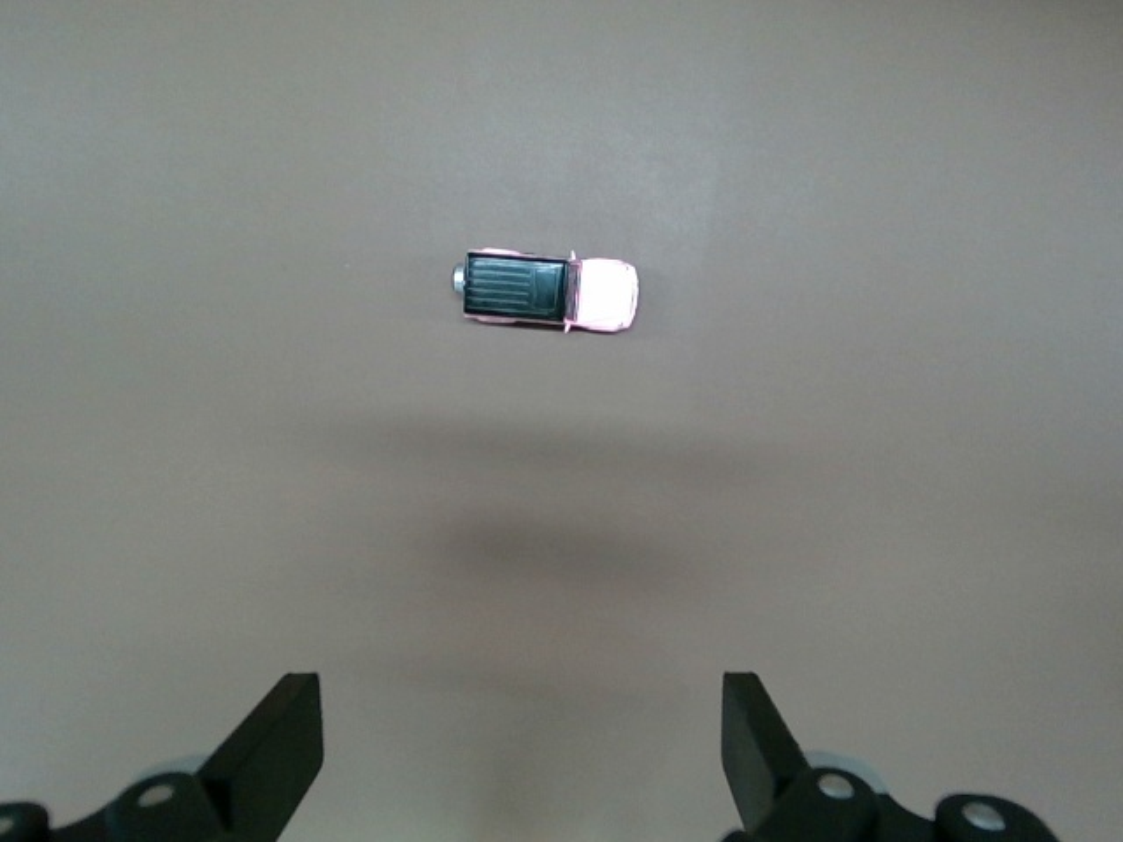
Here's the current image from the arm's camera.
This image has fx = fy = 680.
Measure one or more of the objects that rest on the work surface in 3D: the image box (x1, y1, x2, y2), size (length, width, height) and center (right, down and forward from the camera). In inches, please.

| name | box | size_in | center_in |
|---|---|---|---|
| pink toy car | [453, 249, 639, 332] | [5.1, 2.0, 1.7] | [-0.4, -3.7, 19.4] |

